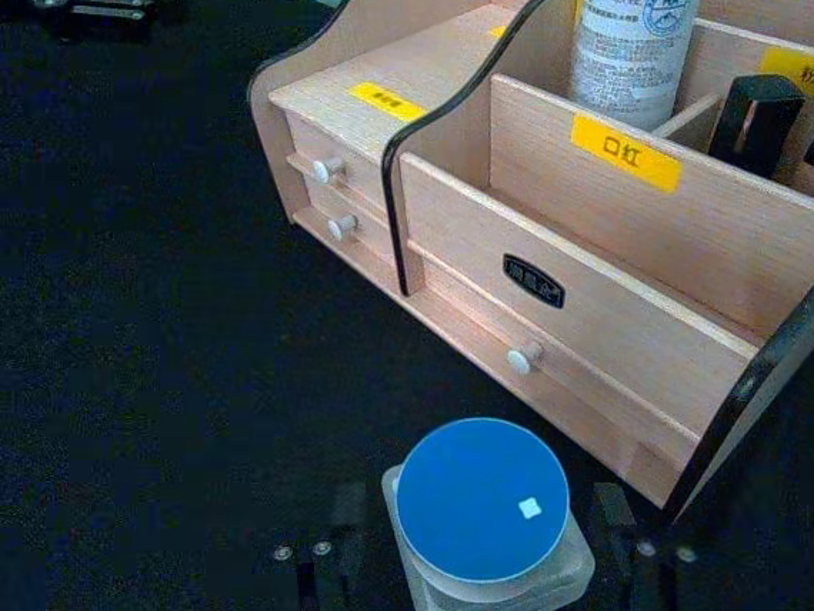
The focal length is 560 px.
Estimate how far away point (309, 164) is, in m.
0.318
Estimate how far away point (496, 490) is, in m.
0.161
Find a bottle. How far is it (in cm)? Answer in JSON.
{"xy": [636, 26], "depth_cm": 20.7}
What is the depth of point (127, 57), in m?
0.546
